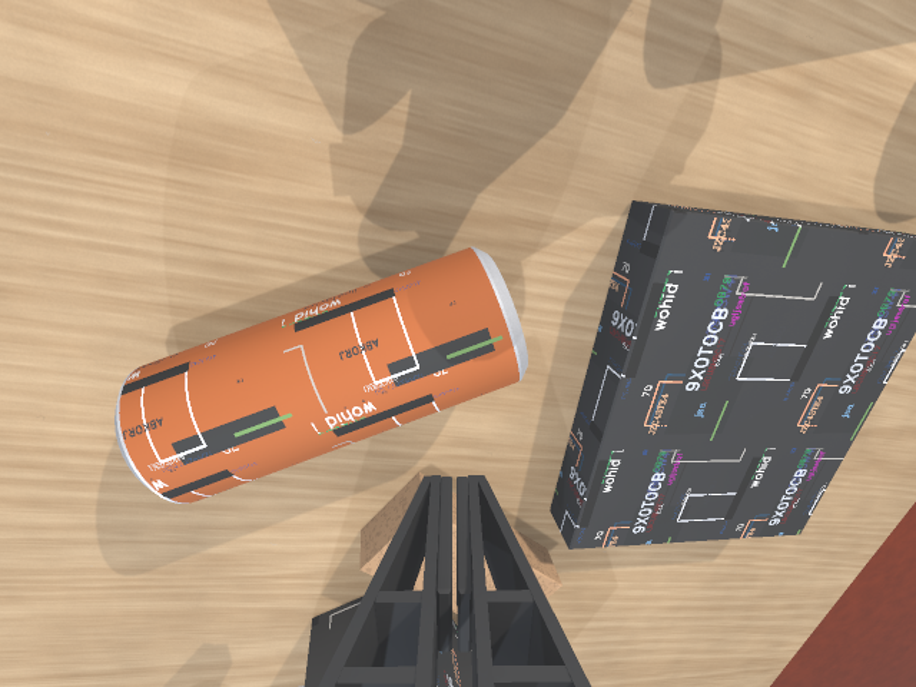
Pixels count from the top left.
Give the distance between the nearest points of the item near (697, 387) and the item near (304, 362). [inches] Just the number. 1.8
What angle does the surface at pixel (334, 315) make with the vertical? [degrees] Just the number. 22
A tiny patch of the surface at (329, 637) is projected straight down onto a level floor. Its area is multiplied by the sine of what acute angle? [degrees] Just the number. 0
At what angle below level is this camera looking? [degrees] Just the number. 63
